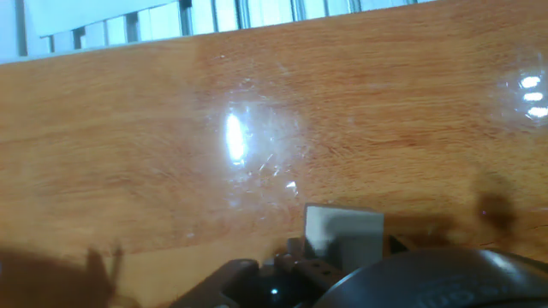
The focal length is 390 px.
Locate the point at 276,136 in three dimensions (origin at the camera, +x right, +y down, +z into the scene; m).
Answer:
(-0.003, -0.015, 0.300)

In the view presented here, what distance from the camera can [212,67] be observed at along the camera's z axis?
0.305 meters

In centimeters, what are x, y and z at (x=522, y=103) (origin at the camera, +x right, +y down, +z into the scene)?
(18.4, -3.9, 29.4)

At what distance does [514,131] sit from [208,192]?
236mm

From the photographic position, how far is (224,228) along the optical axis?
0.296 m

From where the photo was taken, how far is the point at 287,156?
0.298 meters

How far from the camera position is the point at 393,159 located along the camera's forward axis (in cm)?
29.5

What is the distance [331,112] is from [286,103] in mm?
36

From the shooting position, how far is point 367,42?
30.2cm

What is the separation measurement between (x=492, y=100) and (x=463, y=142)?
0.128ft

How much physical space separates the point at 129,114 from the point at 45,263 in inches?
5.19

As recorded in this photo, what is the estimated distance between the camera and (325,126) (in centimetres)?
29.9

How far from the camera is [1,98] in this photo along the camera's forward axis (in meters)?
0.311

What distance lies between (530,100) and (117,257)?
33.6 cm

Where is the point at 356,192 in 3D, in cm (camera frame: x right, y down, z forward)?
(5.9, 2.8, 29.5)

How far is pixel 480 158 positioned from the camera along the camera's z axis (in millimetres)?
293

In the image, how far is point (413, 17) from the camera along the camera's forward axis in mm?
302

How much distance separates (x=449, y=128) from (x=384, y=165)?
57 mm
